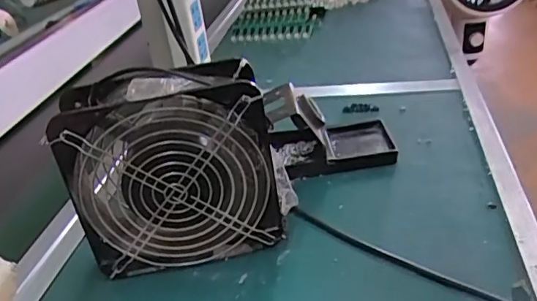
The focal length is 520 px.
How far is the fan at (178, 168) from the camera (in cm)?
41.3
